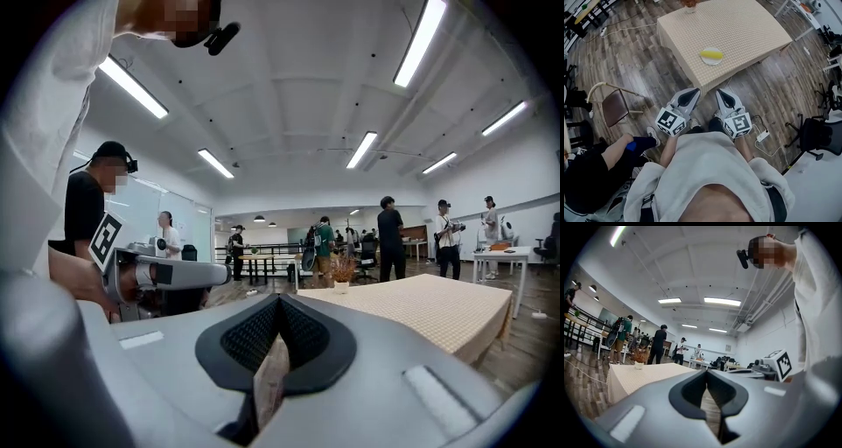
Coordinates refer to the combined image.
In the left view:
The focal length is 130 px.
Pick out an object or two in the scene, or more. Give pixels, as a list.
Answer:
- table (437,306)

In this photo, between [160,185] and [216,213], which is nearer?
[160,185]

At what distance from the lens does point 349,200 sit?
12.920 ft

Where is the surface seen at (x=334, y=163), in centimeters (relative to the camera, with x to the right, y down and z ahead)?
(184.7, -212.2, 401.2)

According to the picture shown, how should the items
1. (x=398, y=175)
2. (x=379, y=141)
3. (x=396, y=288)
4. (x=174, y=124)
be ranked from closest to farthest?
(x=396, y=288), (x=174, y=124), (x=379, y=141), (x=398, y=175)

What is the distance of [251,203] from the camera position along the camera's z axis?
167.95 inches

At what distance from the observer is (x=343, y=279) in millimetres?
776

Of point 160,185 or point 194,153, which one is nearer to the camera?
point 160,185

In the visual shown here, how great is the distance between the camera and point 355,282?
294.6 centimetres

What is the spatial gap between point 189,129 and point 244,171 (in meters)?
2.266

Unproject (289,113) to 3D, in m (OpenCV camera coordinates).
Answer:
(0.199, -2.361, 2.289)

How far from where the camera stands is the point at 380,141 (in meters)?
2.690

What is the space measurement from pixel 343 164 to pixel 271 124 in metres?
2.769

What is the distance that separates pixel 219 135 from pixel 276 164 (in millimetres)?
2032

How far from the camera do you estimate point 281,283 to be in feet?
11.332

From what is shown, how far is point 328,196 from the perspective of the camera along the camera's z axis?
402.9 centimetres

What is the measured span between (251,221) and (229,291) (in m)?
3.338

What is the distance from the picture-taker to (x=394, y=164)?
3.361 meters
